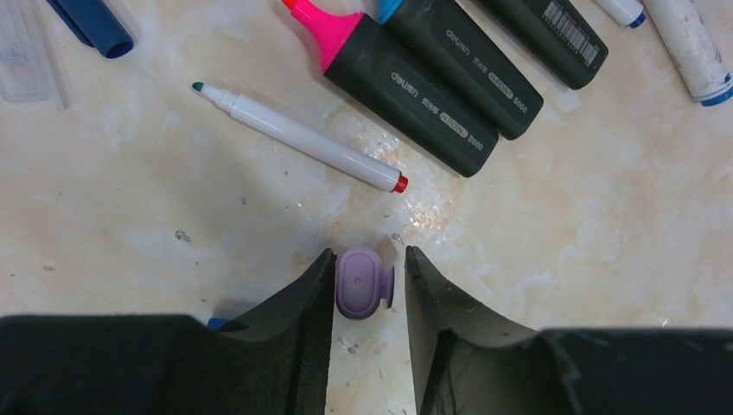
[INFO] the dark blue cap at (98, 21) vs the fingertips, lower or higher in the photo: higher
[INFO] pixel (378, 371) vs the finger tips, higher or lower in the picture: lower
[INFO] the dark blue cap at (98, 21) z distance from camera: 4.7 inches
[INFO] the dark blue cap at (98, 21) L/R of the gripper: left
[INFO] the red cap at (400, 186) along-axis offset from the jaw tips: 0.9 inches
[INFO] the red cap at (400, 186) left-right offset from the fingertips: right by 0.4 inches
